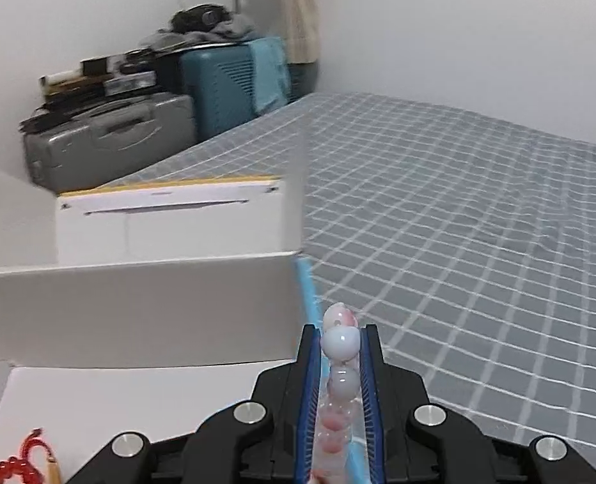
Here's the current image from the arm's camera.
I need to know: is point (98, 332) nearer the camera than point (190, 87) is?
yes
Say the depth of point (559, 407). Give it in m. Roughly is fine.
0.29
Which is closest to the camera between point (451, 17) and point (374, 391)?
point (374, 391)
